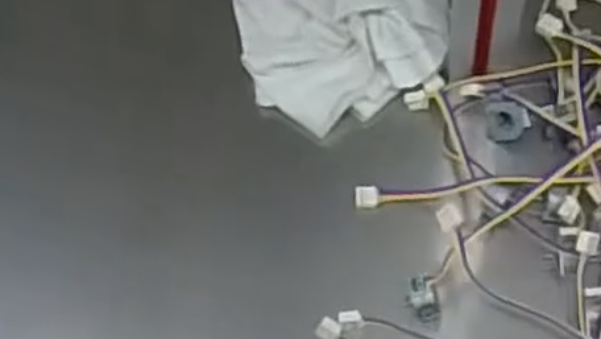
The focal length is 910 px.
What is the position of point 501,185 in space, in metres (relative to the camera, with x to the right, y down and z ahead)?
(0.119, 0.009, 0.528)

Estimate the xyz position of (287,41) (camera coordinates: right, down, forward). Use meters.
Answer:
(-0.007, -0.080, 0.589)

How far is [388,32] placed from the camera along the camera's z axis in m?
0.570

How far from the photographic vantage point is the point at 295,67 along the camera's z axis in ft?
1.918

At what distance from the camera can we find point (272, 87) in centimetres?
58.3

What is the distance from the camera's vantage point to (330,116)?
1.869 ft

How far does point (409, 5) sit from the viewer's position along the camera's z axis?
56.5cm

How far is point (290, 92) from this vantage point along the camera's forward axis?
58.0 centimetres

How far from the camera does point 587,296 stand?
19.47 inches

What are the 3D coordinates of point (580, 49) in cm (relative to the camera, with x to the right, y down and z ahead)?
(17.2, -7.4, 54.9)

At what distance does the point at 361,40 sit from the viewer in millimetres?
572

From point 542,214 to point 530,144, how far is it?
60 mm

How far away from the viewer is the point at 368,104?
0.574m
